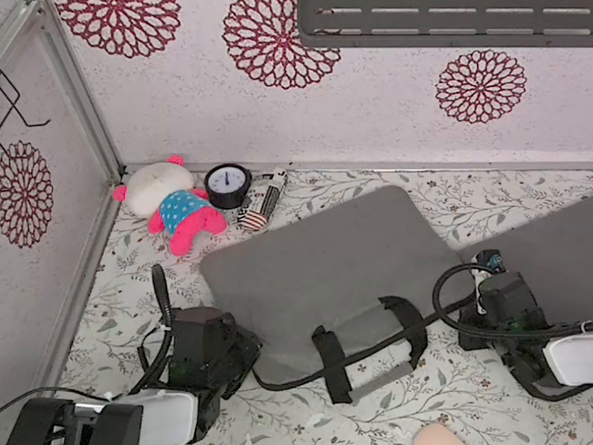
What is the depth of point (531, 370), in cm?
73.7
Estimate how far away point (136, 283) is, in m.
1.065
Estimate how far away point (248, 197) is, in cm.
115.2
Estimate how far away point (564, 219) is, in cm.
114.1
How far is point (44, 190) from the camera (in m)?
1.036
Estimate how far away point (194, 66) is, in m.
1.099
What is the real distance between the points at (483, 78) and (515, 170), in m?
0.213
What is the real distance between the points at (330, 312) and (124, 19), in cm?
60.1
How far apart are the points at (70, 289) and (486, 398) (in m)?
0.765
